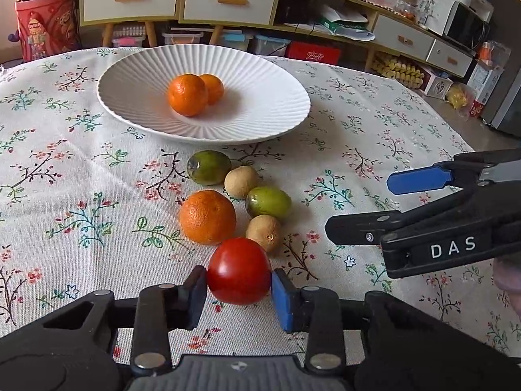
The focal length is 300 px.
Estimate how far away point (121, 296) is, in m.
0.161
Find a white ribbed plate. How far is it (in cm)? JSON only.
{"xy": [255, 92], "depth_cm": 31.0}
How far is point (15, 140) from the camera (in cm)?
22.5
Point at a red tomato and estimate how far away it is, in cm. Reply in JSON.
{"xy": [238, 270], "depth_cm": 14.3}
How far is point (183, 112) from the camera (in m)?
0.271
